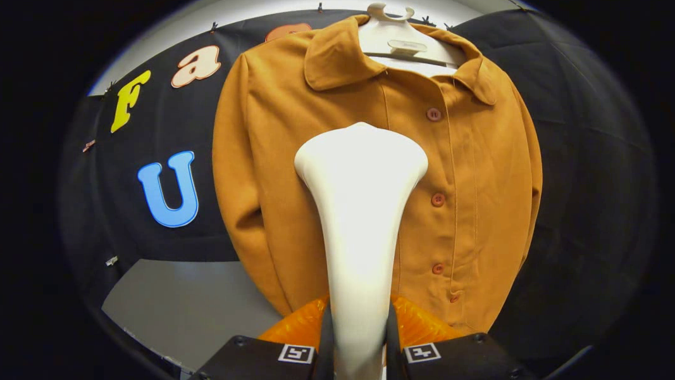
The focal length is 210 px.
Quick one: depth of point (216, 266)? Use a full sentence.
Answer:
Relative to the camera, point (216, 266) sits at a depth of 328 mm.
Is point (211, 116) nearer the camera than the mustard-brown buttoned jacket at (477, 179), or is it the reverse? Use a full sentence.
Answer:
For point (211, 116) versus the mustard-brown buttoned jacket at (477, 179), closer to the camera is the mustard-brown buttoned jacket at (477, 179).
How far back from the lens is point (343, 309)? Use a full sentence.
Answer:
The depth at point (343, 309) is 95 mm.
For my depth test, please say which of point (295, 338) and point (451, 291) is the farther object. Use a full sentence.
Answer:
As for point (295, 338) and point (451, 291), the farther away is point (451, 291).
